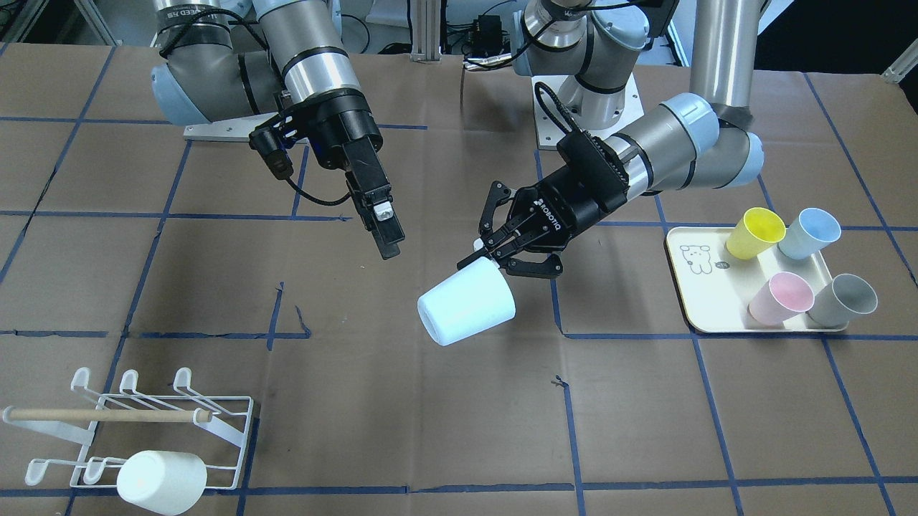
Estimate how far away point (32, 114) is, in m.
1.05
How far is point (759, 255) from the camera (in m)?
0.96
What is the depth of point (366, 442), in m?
0.77
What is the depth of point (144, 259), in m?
0.90
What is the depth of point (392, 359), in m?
0.83
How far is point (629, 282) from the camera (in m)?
0.93
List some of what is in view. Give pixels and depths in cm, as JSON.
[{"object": "aluminium frame post", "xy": [426, 14], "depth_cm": 109.3}, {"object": "grey cup", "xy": [846, 298], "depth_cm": 88.2}, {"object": "pink cup", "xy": [787, 295], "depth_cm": 88.0}, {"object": "black power adapter", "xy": [490, 37], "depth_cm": 221.8}]
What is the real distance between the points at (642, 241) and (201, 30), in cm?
79.9
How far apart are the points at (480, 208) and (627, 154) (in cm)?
49.0
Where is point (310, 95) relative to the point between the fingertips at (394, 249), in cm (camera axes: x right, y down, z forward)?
-8.4, -15.9, -2.2
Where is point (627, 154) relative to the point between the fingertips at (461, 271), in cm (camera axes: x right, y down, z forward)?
17.5, -12.3, -2.2
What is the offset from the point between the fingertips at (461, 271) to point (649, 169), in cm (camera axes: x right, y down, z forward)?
20.5, -11.1, -0.1
